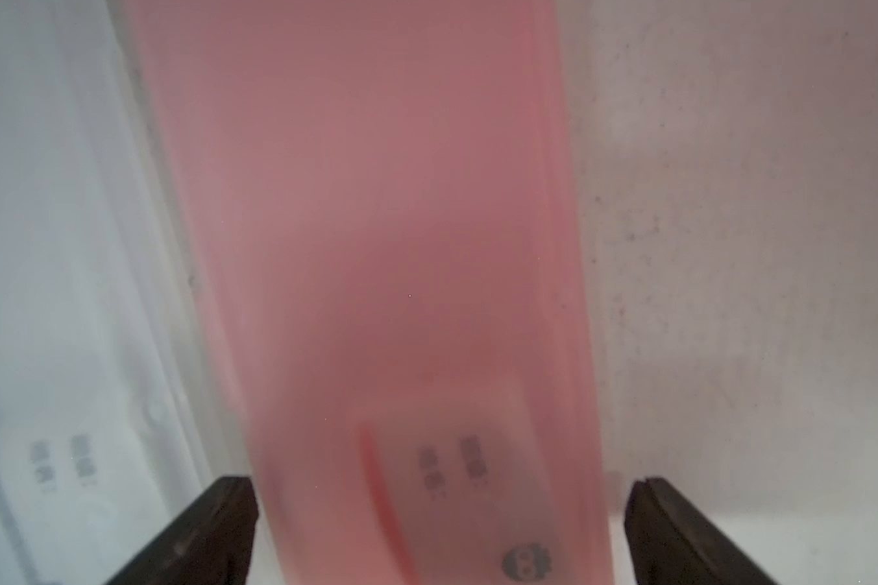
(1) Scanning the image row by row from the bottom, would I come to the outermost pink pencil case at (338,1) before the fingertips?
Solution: no
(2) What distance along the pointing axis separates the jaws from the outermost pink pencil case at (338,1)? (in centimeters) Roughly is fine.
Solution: approx. 4 centimeters
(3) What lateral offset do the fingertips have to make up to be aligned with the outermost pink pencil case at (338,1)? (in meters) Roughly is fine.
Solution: left: 0.03 meters
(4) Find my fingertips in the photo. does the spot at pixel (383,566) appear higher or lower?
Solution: lower
